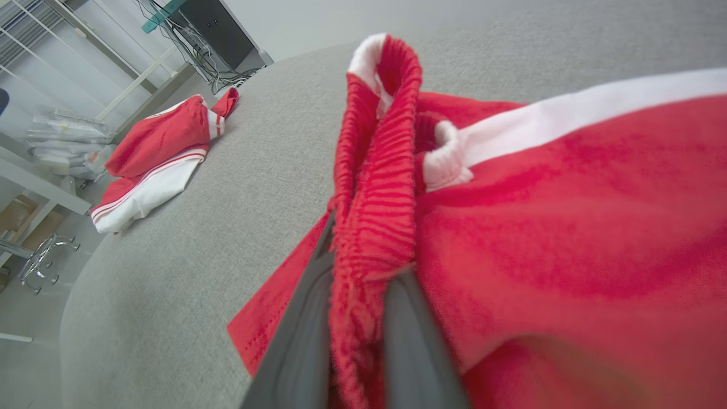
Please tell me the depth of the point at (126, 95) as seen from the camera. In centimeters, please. It's roughly 244.1 centimeters from the lens.
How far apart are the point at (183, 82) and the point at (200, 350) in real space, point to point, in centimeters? Somewhere around 306.4 centimeters.
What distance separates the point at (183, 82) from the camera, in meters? I'd estimate 2.517 meters.
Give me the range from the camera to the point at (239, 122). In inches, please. I'd say 12.8 inches.
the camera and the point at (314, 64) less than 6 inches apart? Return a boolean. False
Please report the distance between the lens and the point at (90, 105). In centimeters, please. That's 234.3 centimeters.
